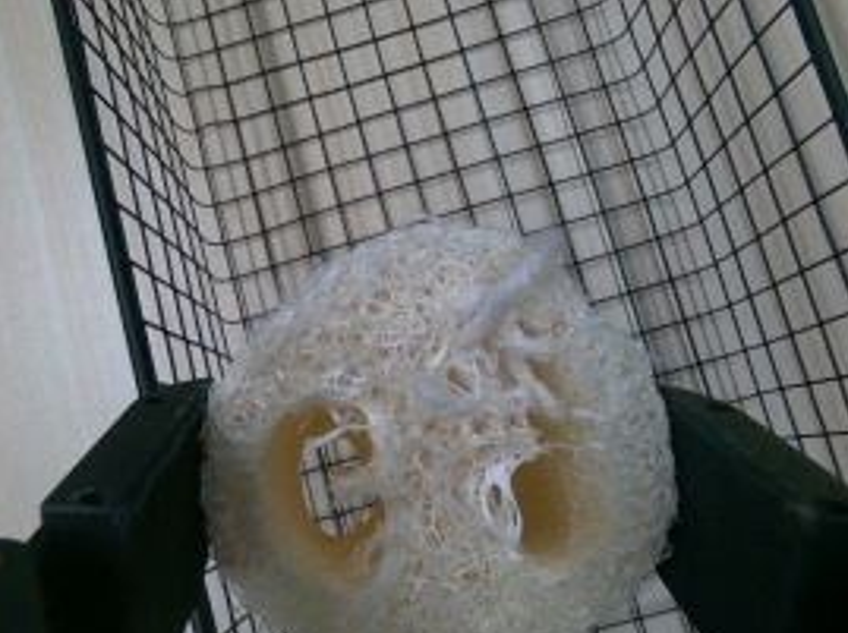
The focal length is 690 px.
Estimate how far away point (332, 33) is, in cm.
22.4
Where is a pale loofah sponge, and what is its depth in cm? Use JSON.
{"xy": [439, 363], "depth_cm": 7.1}
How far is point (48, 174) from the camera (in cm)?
23.0
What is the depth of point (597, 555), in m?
0.07
